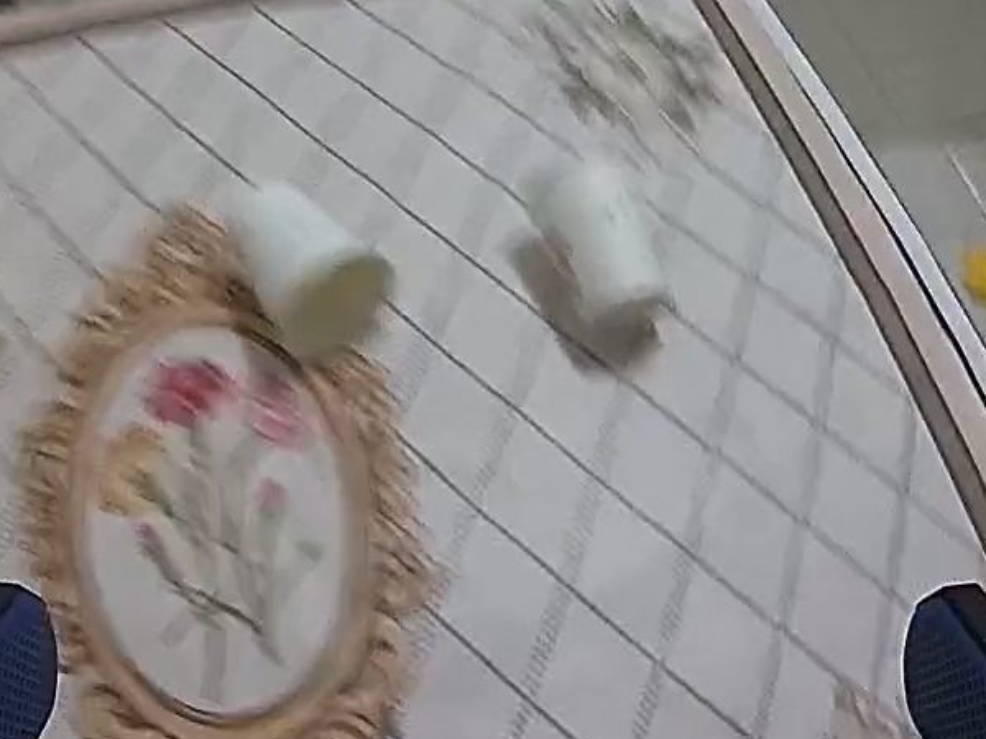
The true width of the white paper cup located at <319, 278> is 6.1 centimeters.
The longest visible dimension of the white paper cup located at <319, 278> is 10.4 centimeters.
